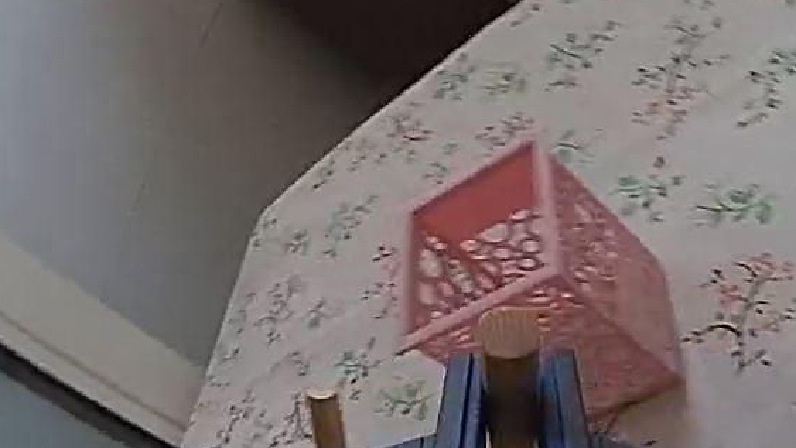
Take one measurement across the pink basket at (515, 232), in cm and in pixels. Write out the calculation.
Physical size ≈ 12.1 cm
Opposite edges: (410, 224), (673, 318)
Size in pixels = √((673 − 410)² + (318 − 224)²) = 279 px
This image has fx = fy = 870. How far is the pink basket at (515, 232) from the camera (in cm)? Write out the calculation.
Distance = focal length × physical size ÷ size in pixels = 870 × 12.1 ÷ 279 = 37.7 cm
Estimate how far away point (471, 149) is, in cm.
55.9
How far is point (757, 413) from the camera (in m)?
0.326
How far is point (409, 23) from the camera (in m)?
1.122
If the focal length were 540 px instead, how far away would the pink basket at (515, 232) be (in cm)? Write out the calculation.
Distance = focal length × physical size ÷ size in pixels = 540 × 12.1 ÷ 279 = 23.4 cm
